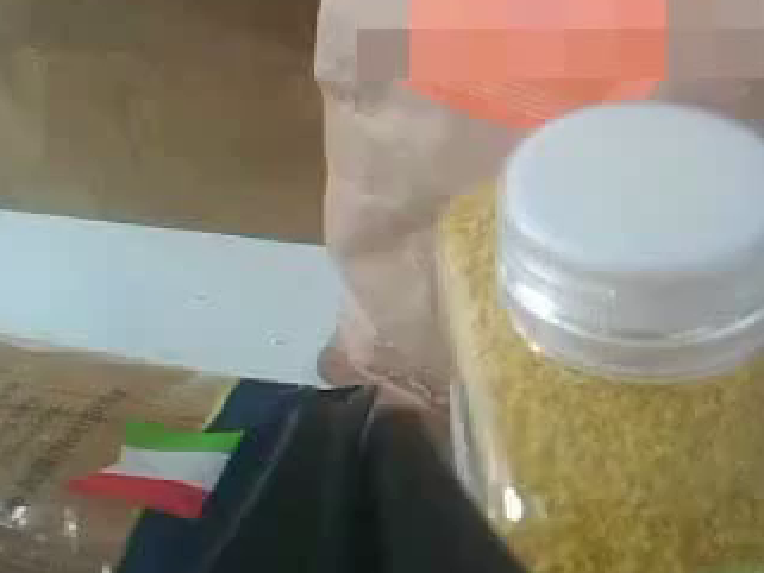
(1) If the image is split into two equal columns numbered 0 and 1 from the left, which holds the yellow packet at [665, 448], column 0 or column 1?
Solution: Column 1
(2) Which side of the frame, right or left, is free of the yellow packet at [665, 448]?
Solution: Left
